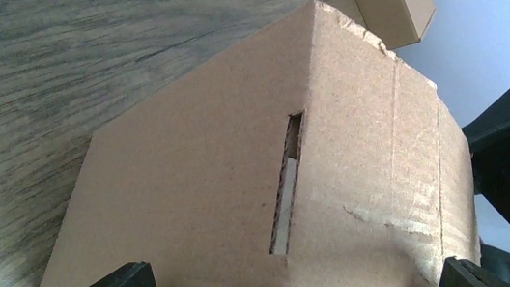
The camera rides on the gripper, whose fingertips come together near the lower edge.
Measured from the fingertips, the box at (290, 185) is 32 mm away.
